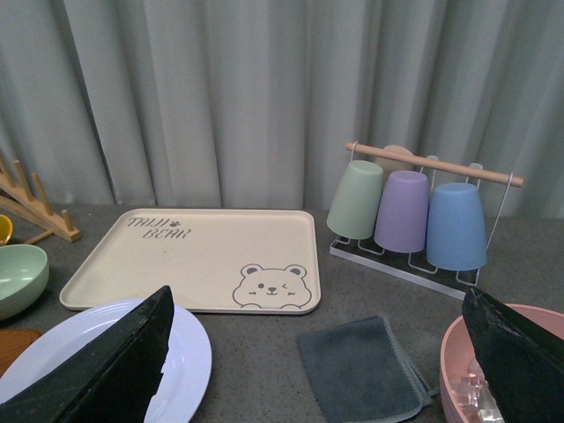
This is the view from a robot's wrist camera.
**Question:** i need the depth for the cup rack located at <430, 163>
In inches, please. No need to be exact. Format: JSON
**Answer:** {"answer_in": 21}

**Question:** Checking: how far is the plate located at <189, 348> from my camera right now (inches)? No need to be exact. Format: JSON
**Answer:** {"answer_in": 16}

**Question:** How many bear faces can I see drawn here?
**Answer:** Just one

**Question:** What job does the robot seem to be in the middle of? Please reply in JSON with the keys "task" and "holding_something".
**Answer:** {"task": "handling or tidying tableware on a table, though the exact step is not clear", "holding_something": false}

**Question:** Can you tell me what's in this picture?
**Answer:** A robot gripper's two dark fingers reach over a dark grey table holding a cream tray with a bear drawing, a white plate with a blue rim, a rack of pastel cups, a folded grey cloth, a pink container and a wooden peg rack, with a grey curtain behind.

